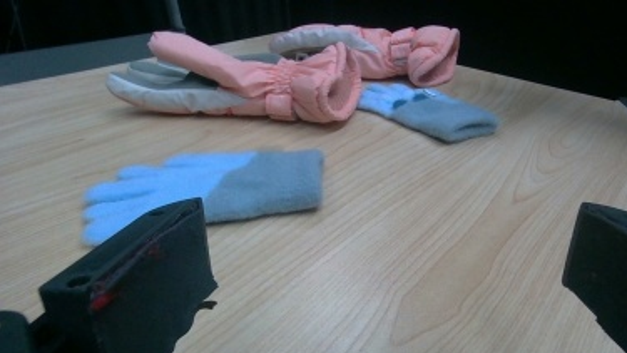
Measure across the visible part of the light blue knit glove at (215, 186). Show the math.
True span ≈ 13.3 cm
Endpoints: (86, 208), (322, 169)
Span in the image = √((322 − 86)² + (208 − 169)²) = 239 px
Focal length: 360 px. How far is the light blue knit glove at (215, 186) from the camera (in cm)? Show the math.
Distance from the camera = focal length × true span / span in the image = 360 × 13.3 / 239 = 20.0 cm
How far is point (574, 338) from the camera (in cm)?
14.7
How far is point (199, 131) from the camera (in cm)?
29.4
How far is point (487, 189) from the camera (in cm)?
23.2
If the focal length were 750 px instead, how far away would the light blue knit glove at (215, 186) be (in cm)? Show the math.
Distance from the camera = focal length × true span / span in the image = 750 × 13.3 / 239 = 41.7 cm
